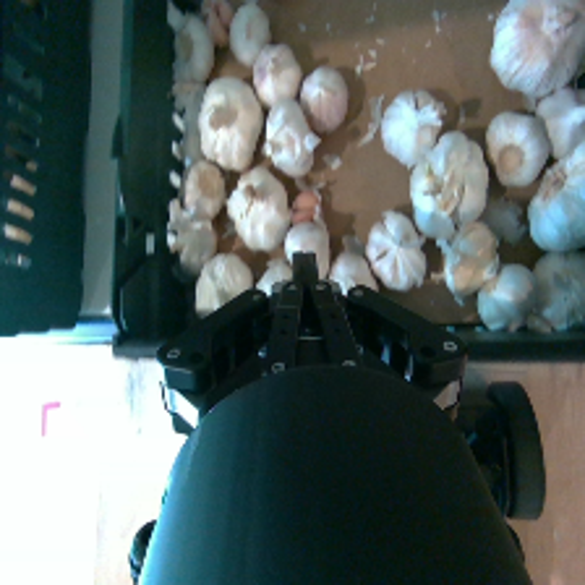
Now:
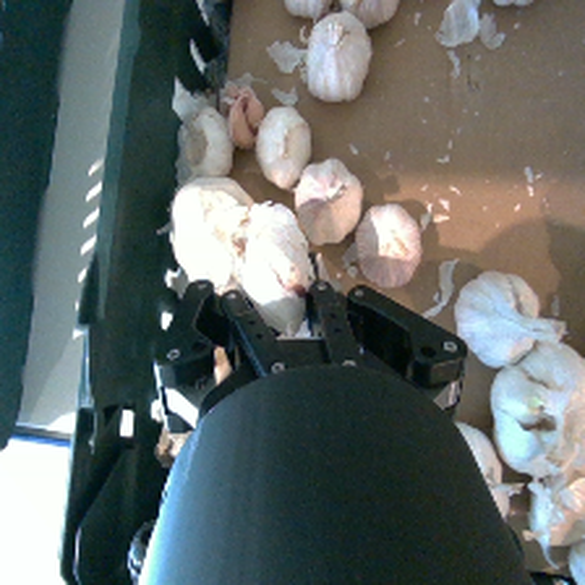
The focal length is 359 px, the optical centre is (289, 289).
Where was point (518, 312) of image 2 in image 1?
[415, 108]
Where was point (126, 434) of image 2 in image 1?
[150, 252]
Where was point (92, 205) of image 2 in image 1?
hidden
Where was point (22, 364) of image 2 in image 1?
[81, 267]
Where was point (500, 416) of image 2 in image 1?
[413, 196]
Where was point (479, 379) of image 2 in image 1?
[405, 182]
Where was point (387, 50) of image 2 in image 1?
out of view
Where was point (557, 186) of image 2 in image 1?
[458, 20]
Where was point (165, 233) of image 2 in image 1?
[169, 115]
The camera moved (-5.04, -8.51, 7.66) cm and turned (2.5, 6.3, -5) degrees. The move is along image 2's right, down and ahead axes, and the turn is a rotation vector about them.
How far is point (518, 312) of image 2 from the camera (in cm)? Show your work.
Match in image 1: (415, 108)
Lens distortion: too large to triangulate
Estimated depth: about 18.5 cm
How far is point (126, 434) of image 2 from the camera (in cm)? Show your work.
Match in image 1: (150, 252)
Lens distortion: too large to triangulate
Estimated depth: about 20.3 cm
